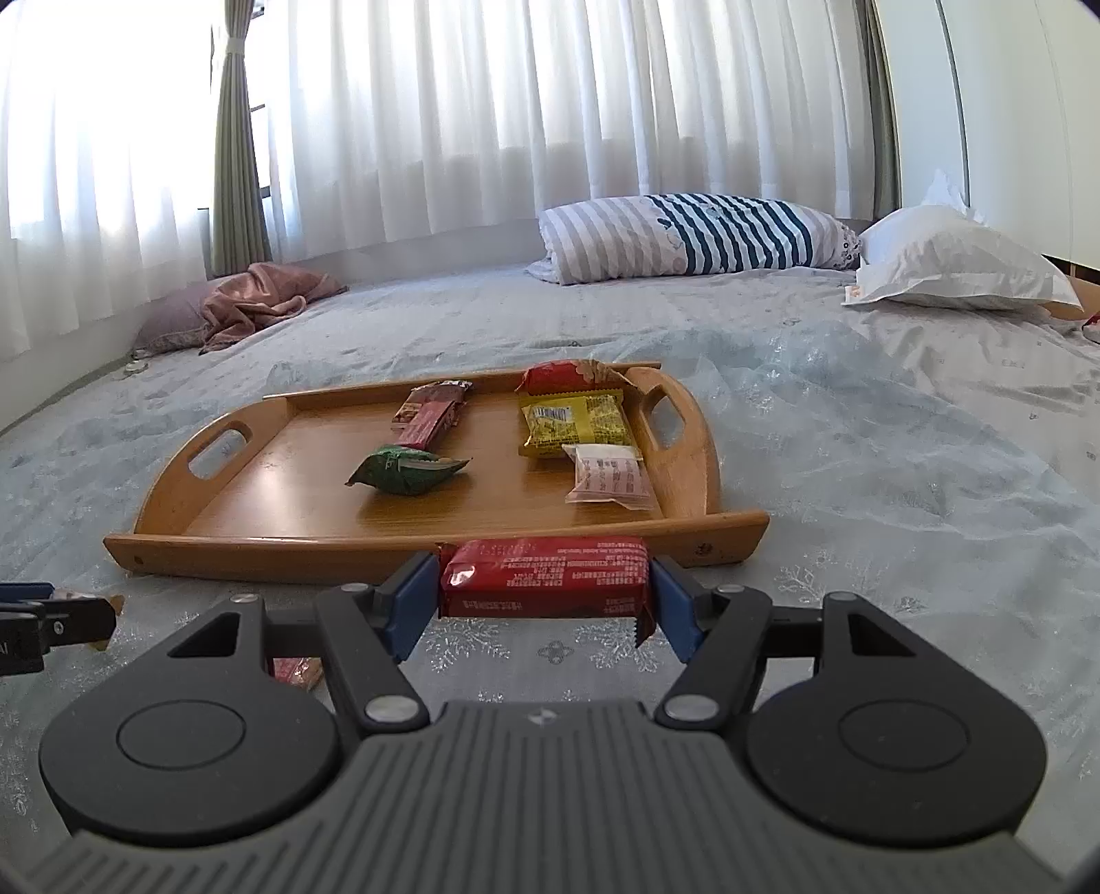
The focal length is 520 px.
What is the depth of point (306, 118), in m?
1.404
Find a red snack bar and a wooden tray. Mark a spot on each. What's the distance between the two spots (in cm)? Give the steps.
Red snack bar: pixel (524, 575), depth ≈ 13.0 cm
Wooden tray: pixel (276, 514), depth ≈ 28.8 cm
Difference across the image ≈ 16.4 cm
Depth difference = 28.8 - 13.0 = 15.8 cm
Distance = √(difference across the image² + depth difference²) = √(16.4² + 15.8²) = 22.8 cm
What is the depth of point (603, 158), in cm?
148.3
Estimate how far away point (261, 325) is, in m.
1.063
